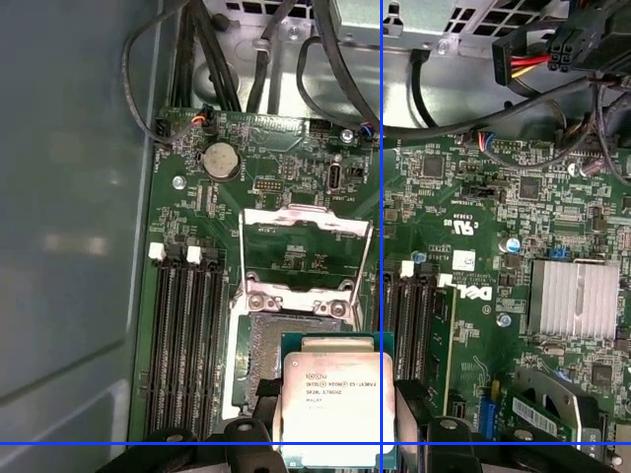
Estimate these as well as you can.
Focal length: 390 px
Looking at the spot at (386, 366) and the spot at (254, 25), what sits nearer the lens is the spot at (386, 366).
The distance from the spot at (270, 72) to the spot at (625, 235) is 9 inches.
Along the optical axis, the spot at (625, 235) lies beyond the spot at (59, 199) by 3 inches.
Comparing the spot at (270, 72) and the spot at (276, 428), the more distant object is the spot at (270, 72).
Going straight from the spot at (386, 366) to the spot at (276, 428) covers 2 inches.
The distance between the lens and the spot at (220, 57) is 9 inches.
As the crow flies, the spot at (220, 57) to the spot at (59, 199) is 5 inches.
